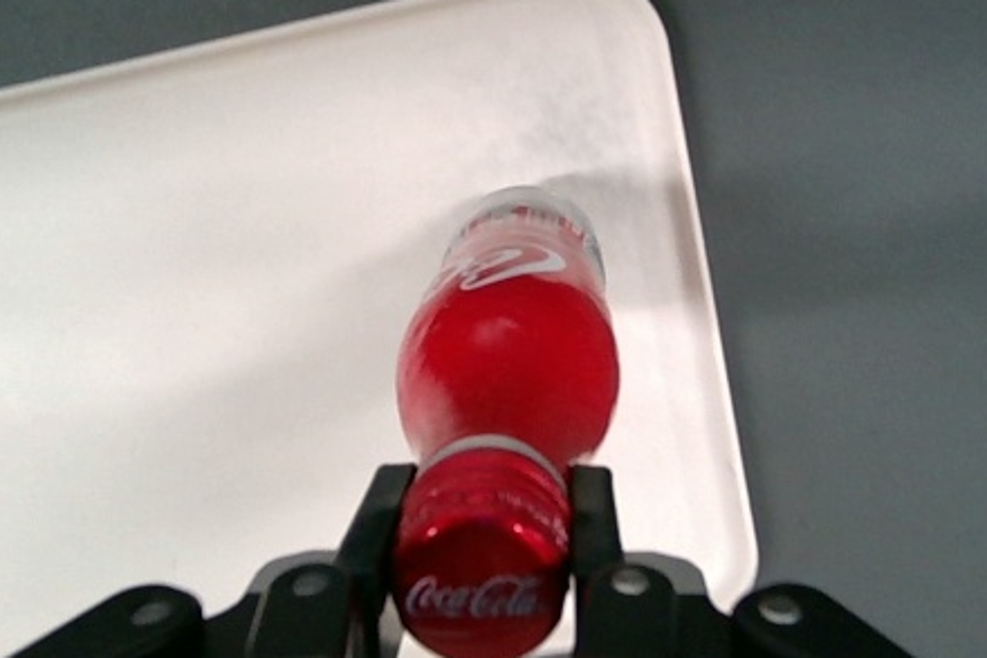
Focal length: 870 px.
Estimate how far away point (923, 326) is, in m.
0.327
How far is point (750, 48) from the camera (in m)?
0.308
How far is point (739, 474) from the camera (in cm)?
33.7
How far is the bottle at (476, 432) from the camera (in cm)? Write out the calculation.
Physical size ≈ 4.1 cm
Edge pixels: (405, 431), (605, 435)
Size in the image = √((605 − 405)² + (435 − 431)²) = 200 px
Distance from the camera = focal length × physical size / size in the image = 870 × 4.1 / 200 = 17.8 cm
